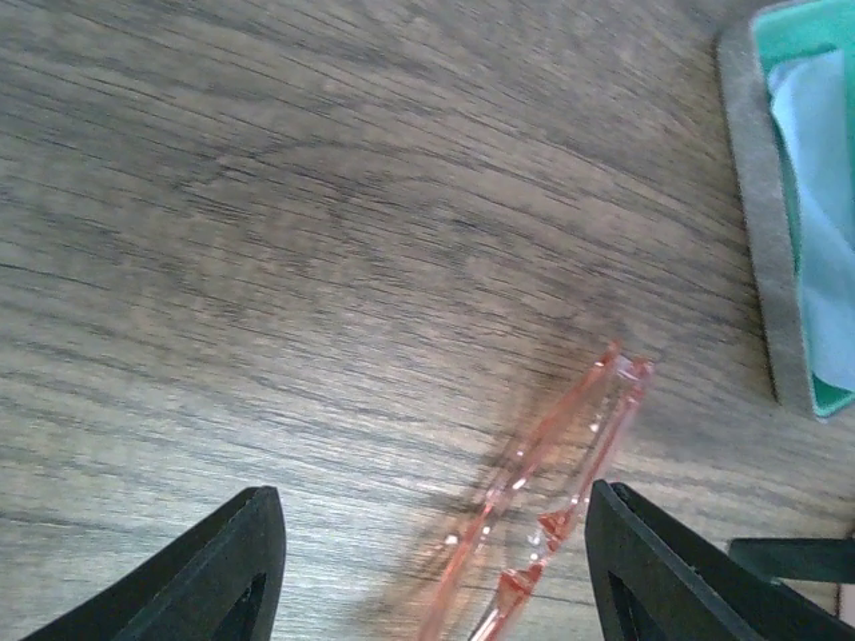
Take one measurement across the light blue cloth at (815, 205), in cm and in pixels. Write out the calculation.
Actual span: about 12.3 cm
Opposite edges: (805, 57), (829, 383)
Apparent span = sqrt((829 - 805)^2 + (383 - 57)^2) = 327 px
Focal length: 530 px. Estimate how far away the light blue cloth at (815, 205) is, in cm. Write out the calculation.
Depth = focal length * actual span / apparent span = 530 * 12.3 / 327 = 19.9 cm
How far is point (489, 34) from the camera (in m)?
0.166
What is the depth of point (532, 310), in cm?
18.3
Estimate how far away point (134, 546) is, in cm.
14.9
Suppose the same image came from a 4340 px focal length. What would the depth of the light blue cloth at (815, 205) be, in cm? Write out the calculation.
Depth = focal length * actual span / apparent span = 4340 * 12.3 / 327 = 163.2 cm
